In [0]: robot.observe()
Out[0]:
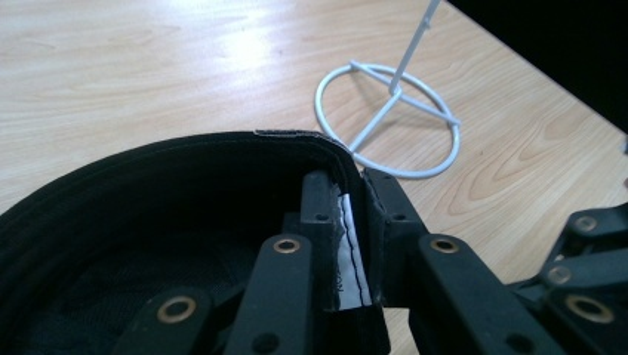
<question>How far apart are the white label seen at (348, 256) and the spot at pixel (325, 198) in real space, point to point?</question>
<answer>I'd say 0.017 metres.</answer>
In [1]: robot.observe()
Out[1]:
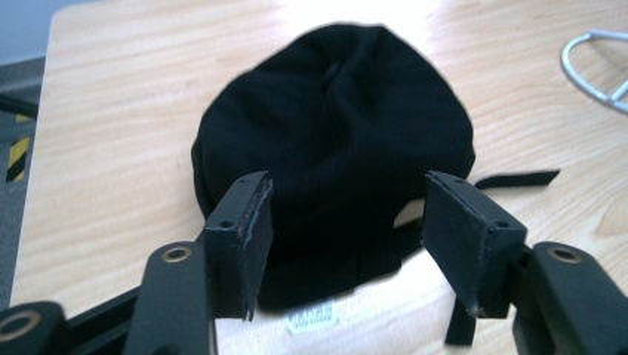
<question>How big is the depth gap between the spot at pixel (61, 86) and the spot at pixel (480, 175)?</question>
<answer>Around 0.060 metres, I think.</answer>
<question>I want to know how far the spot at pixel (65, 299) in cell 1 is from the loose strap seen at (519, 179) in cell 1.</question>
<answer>Straight line: 0.307 metres.</answer>
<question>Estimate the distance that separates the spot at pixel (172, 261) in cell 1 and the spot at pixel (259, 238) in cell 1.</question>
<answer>My estimate is 0.024 metres.</answer>
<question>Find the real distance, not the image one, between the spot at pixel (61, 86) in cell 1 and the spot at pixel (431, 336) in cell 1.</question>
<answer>My estimate is 0.368 metres.</answer>
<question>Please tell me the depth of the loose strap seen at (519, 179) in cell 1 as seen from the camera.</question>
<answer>The camera is 0.233 metres from the loose strap seen at (519, 179) in cell 1.</answer>
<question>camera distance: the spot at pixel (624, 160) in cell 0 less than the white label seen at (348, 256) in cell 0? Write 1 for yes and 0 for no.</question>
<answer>0</answer>
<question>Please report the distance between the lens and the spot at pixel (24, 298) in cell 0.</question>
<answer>Somewhere near 0.111 metres.</answer>
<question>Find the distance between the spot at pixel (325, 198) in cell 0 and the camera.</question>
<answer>0.089 metres.</answer>
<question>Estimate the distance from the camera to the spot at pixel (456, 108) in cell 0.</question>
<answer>0.325 metres, roughly.</answer>
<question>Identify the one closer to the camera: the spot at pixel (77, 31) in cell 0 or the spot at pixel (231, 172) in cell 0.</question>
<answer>Should be the spot at pixel (231, 172) in cell 0.</answer>
